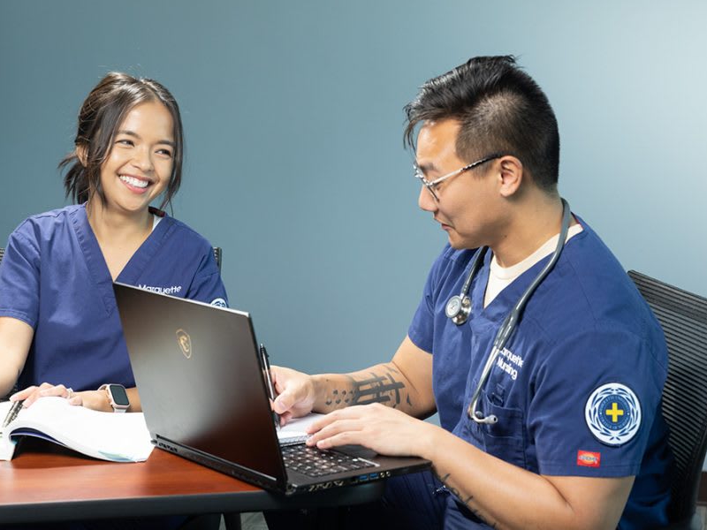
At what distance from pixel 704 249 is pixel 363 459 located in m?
2.10

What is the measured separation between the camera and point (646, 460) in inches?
60.7

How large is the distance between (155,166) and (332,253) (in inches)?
52.8

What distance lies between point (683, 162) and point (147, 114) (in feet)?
5.81

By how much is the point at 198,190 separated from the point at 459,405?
6.25 ft

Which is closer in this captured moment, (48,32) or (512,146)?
(512,146)

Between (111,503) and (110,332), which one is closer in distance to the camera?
(111,503)

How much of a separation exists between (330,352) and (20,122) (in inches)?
53.6

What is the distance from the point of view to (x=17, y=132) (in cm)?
353

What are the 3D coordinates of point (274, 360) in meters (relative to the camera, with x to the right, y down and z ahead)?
(-0.27, 0.33, 3.47)

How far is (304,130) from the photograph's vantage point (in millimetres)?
3346

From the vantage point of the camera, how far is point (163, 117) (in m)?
2.11

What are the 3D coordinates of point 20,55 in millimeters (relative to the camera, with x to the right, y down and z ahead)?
(-1167, -736, 3489)

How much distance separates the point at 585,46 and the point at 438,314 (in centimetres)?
164

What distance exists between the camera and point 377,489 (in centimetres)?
132

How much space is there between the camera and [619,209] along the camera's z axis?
10.4 ft

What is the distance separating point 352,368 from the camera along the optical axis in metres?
3.42

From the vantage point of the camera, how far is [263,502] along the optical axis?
1268 millimetres

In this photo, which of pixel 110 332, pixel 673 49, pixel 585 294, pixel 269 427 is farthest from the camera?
pixel 673 49

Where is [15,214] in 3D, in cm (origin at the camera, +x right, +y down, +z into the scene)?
(-121, -18, 355)

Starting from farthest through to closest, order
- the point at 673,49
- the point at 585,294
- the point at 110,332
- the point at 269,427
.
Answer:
the point at 673,49
the point at 110,332
the point at 585,294
the point at 269,427

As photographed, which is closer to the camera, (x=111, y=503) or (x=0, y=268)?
(x=111, y=503)

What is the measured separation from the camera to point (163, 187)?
6.99ft
